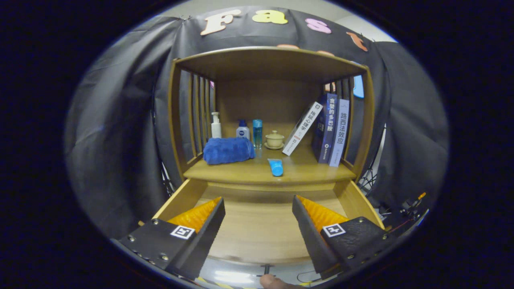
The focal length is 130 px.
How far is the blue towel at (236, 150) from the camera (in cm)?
43.6
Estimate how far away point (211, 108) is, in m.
0.554
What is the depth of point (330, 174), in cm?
35.2
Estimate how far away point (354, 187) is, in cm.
30.1
